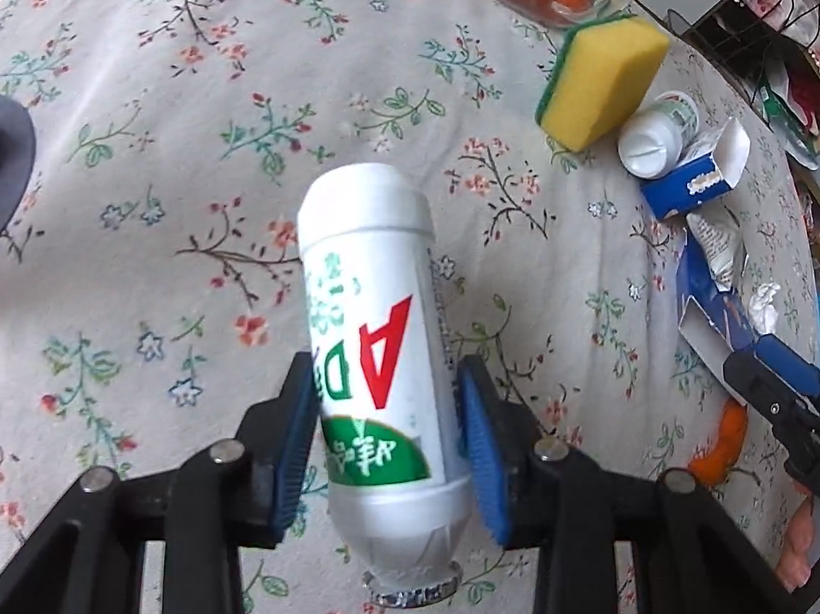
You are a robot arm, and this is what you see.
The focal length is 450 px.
Q: Suppose something hits the yellow sponge near (610, 61) on the side opposite the white AD drink bottle near (385, 368). Does the yellow sponge near (610, 61) move right or left in the image?
A: left
Q: When pixel columns are numbered from the left, which object has the smaller column index, the yellow sponge near (610, 61) or the white AD drink bottle near (385, 368)?
A: the white AD drink bottle
Q: Is less or more of the torn blue carton near (710, 169) found on the photo's right half than on its left half?
A: more
Q: A time-of-flight sensor at the camera times light round trips. Which gives the longer round trip: the white AD drink bottle near (385, 368) or the yellow sponge near (610, 61)?
A: the yellow sponge
